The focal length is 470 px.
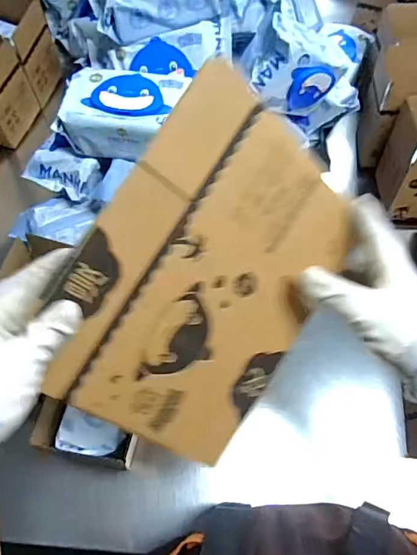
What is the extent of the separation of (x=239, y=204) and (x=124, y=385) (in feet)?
0.574

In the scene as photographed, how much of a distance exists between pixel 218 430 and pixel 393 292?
0.195 meters

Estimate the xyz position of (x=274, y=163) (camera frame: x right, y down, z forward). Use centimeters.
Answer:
(5.5, -9.4, 38.6)

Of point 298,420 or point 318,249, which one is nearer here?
point 318,249

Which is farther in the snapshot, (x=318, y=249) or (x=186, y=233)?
(x=318, y=249)

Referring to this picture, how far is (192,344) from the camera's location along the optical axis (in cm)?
39.6

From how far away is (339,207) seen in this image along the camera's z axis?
0.427 meters

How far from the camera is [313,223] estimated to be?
16.69 inches

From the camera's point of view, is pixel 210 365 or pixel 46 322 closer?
pixel 46 322

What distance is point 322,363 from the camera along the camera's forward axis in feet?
2.246

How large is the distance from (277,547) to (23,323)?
0.908ft

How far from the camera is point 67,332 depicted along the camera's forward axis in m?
0.333

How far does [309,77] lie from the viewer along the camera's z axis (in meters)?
0.677

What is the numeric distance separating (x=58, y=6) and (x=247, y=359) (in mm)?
829

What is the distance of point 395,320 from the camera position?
1.219 ft

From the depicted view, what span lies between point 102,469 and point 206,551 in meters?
0.252

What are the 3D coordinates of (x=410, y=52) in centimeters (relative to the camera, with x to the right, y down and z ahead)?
(31.9, -35.6, 75.0)

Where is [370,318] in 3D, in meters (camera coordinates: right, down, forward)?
(0.129, 0.033, 0.375)

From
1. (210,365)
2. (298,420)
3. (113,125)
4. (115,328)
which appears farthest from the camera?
(298,420)

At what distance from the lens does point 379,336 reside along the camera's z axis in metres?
0.374

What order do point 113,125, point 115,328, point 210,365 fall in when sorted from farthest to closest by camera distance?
1. point 113,125
2. point 210,365
3. point 115,328

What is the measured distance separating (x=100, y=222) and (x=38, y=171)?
41.1 centimetres

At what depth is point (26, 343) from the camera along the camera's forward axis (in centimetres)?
31.5
